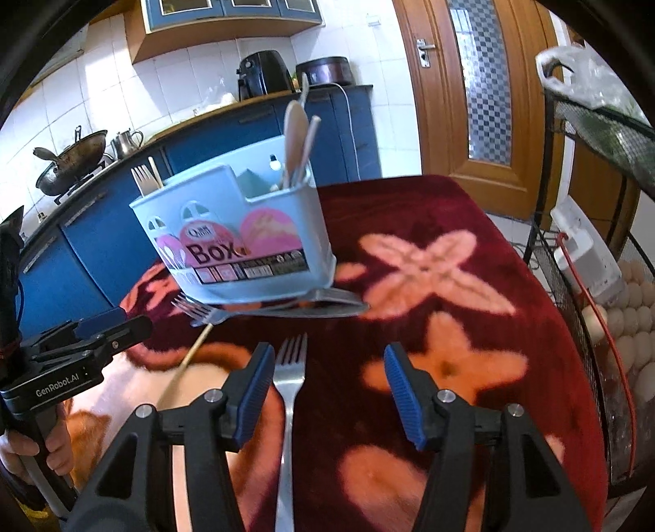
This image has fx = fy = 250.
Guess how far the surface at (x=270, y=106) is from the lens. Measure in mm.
~767 mm.
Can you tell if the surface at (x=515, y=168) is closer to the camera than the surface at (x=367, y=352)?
No.
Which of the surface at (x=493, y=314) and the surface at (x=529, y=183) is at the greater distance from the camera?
The surface at (x=529, y=183).
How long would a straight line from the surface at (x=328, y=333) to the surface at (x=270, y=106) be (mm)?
~947 mm.
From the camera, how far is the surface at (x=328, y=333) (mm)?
~193 mm.
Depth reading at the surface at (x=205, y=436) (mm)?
~56 mm.
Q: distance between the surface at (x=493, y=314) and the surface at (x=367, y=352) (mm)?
~106 mm.
